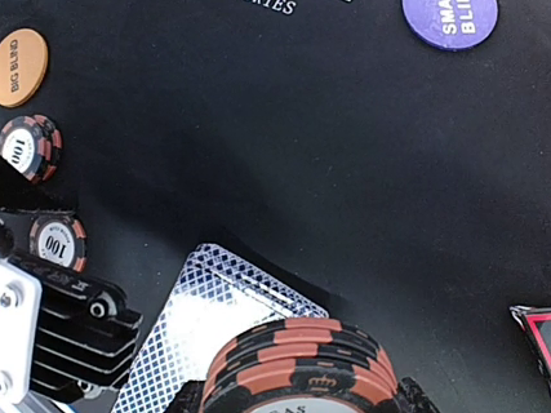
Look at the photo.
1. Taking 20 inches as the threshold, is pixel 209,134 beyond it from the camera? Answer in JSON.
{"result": false}
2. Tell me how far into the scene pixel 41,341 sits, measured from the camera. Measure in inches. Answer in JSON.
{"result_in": 3.9}
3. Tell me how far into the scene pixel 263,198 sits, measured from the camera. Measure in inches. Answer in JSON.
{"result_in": 7.7}
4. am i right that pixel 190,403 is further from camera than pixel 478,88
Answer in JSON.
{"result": false}
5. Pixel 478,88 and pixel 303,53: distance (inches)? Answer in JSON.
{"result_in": 3.2}
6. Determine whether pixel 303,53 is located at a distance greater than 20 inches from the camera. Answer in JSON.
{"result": false}
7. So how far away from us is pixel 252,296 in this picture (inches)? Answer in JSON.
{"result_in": 6.8}
